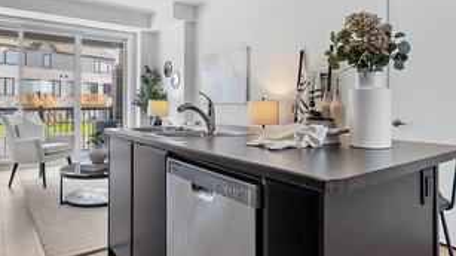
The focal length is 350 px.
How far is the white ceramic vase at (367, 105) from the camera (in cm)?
137.5
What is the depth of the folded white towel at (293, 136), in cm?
141.4
